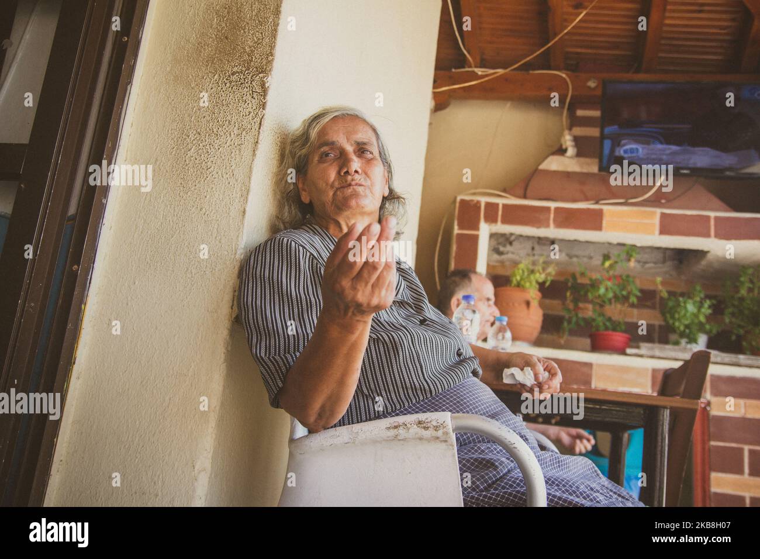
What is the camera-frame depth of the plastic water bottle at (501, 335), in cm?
245.9
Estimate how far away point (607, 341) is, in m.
3.410
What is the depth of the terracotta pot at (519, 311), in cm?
338.5
